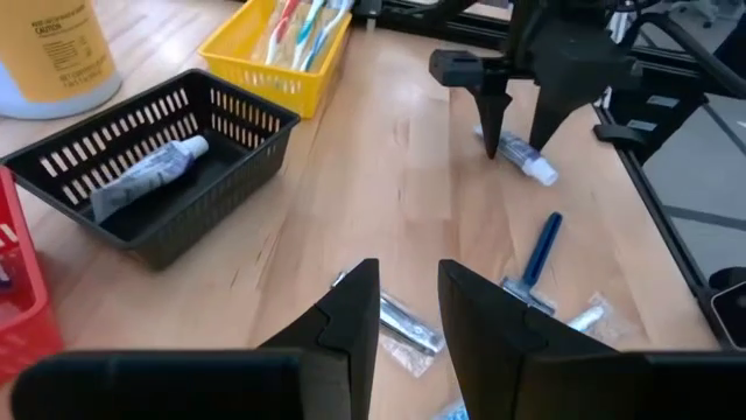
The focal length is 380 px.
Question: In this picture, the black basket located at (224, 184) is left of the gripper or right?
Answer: left

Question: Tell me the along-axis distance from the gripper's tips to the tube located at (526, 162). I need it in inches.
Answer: approx. 10.1 inches

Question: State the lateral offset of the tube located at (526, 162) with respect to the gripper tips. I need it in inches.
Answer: right by 5.2 inches

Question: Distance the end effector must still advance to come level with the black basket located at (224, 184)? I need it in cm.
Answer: approx. 14.2 centimetres

